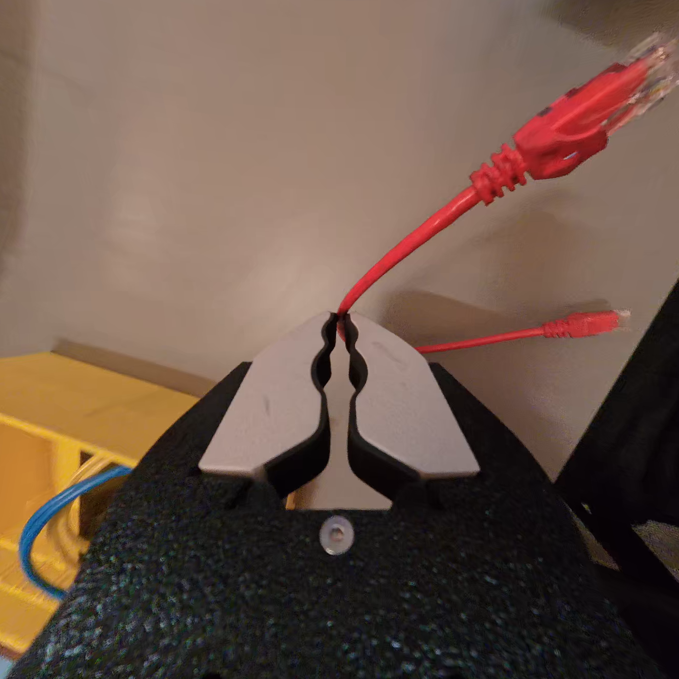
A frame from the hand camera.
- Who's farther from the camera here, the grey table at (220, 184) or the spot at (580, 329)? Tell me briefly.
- Looks like the grey table at (220, 184).
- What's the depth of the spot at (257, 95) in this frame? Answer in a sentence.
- That's 20.6 centimeters.
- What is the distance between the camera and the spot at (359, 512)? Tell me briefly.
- Looks like 5.2 centimeters.
